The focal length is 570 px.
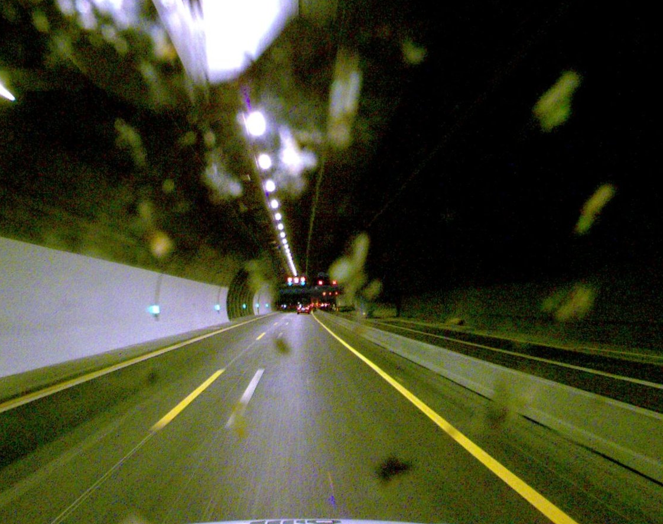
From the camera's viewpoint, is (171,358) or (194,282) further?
(194,282)

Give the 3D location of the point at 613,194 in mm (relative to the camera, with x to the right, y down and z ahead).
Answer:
(8170, -1891, 17737)

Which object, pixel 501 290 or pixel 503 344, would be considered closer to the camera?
pixel 503 344

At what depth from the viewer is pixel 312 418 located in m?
7.54

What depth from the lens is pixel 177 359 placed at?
15790mm

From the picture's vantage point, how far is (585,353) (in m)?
16.7

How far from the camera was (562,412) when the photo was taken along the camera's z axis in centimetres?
660

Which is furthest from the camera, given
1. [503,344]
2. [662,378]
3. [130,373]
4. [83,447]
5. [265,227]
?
[265,227]

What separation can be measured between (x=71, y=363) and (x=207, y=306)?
85.6 feet

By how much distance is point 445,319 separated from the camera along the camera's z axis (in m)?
40.0

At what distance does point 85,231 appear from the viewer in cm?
1586

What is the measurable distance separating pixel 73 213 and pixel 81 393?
6495 mm

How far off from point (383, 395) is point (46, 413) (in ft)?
17.0

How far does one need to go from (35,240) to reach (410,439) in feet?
35.3

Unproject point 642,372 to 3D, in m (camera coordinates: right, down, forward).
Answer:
(6.21, 2.25, 12.02)

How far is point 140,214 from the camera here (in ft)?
62.8

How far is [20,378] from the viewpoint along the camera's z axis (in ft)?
37.2

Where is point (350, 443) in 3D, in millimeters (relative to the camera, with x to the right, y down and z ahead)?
(186, 1964, 6160)

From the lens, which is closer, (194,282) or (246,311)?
(194,282)

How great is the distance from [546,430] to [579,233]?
50.9 feet

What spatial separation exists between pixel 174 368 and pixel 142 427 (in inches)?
261

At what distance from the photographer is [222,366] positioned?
1388cm

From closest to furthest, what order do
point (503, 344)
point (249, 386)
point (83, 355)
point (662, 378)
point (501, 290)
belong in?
point (249, 386) → point (662, 378) → point (83, 355) → point (503, 344) → point (501, 290)
